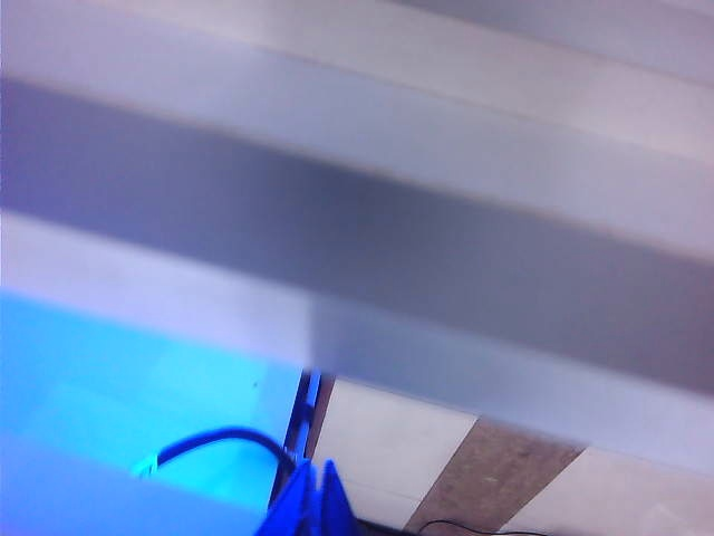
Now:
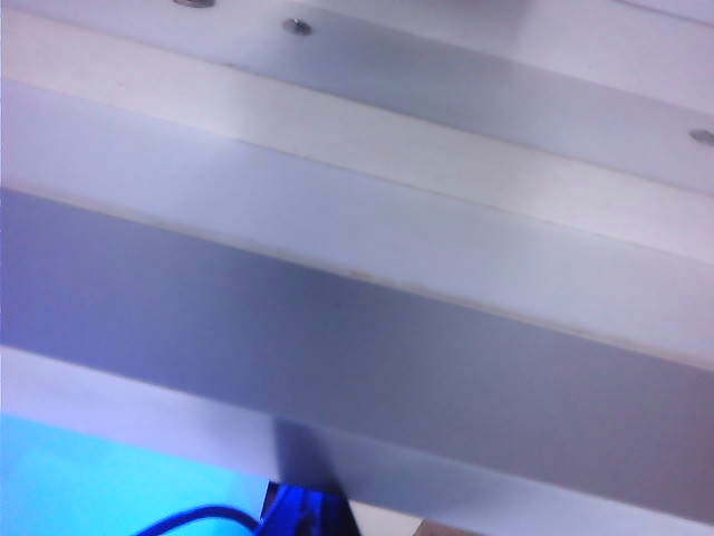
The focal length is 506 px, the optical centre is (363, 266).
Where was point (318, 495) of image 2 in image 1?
on the gripper
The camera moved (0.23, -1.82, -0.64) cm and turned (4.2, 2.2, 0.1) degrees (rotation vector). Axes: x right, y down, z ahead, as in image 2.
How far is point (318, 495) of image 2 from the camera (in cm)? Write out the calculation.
Match in image 1: it moves with the camera, so can't triangulate
Depth ≈ 8.7 cm
